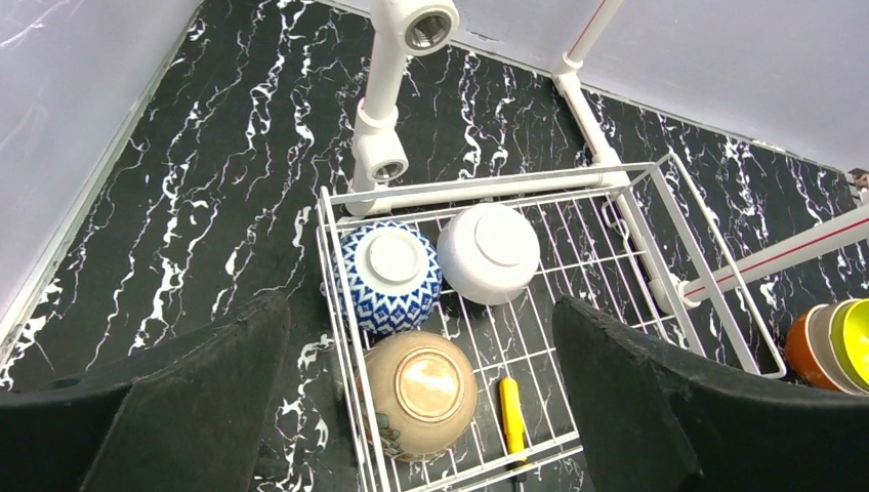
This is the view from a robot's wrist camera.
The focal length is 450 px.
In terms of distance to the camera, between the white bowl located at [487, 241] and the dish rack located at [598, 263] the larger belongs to the dish rack.
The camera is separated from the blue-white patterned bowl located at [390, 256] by 40cm.
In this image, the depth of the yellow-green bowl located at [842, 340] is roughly 51cm.
